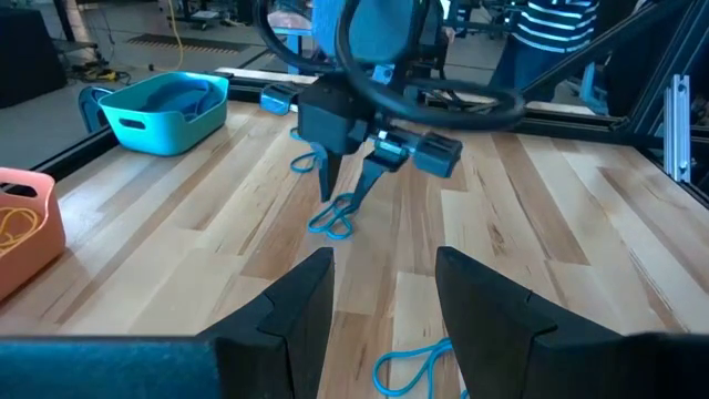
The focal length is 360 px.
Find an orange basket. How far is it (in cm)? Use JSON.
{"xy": [40, 238], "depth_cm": 26.2}
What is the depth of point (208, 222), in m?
0.34
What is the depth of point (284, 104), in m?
0.31
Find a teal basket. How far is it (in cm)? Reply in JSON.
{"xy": [175, 120], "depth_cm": 40.7}
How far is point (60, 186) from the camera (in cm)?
36.8
